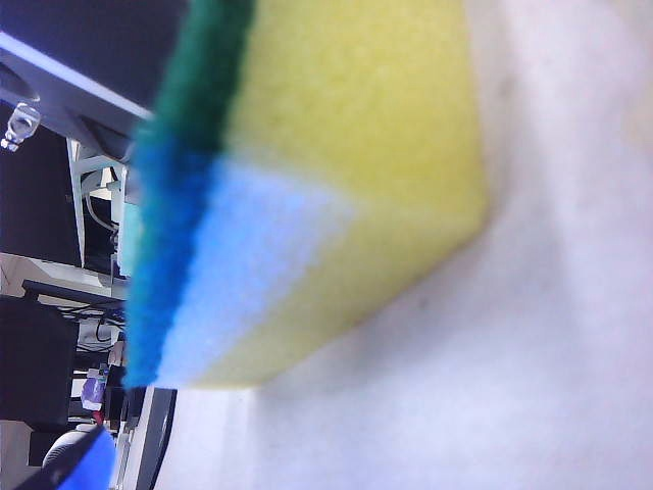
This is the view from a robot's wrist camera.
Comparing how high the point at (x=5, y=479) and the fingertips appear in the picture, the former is lower.
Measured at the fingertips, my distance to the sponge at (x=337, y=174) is 7.5 centimeters.
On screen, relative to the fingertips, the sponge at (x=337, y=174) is higher.
